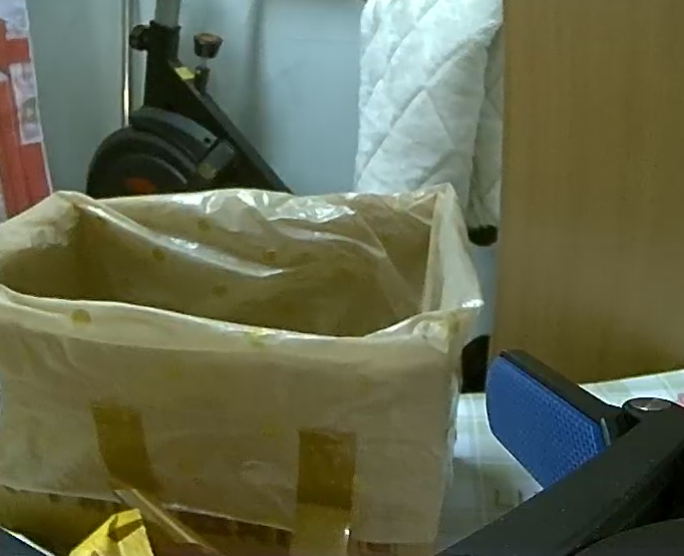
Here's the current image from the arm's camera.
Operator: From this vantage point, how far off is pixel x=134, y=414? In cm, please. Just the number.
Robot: 38.2
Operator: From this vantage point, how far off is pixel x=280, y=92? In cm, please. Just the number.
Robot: 165.2
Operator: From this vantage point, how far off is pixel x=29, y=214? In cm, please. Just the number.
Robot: 51.1
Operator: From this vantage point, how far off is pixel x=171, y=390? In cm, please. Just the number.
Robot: 37.1
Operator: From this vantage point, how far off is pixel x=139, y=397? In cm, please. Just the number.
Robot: 37.6
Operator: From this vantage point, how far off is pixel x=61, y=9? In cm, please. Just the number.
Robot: 164.7
